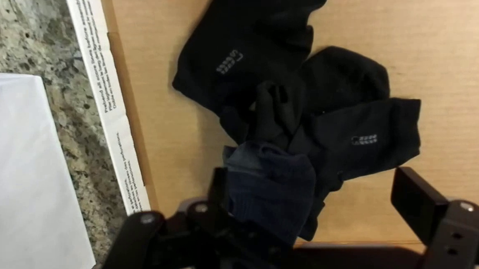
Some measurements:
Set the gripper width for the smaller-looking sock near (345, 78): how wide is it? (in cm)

around 6.4 cm

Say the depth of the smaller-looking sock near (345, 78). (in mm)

around 253 mm

